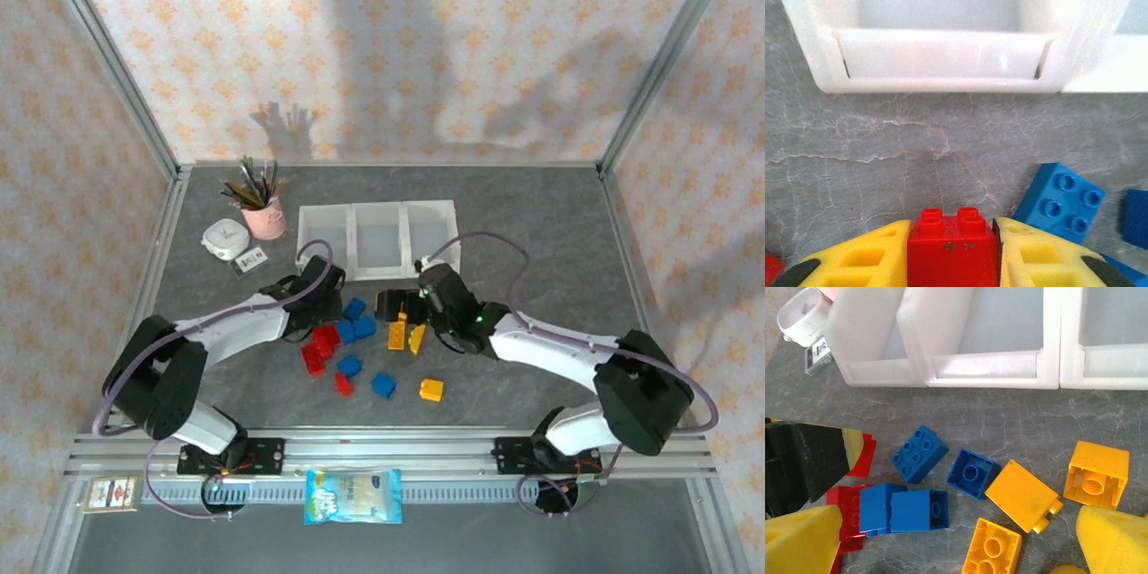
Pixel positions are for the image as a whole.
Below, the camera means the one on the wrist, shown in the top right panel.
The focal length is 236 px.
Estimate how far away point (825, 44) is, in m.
0.095
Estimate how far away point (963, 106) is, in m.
0.145
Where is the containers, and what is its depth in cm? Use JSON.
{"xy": [944, 54], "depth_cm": 10.8}
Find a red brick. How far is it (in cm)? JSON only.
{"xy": [951, 247], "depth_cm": 8.0}
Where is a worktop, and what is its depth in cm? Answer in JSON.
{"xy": [885, 143], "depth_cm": 13.8}
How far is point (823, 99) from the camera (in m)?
0.137
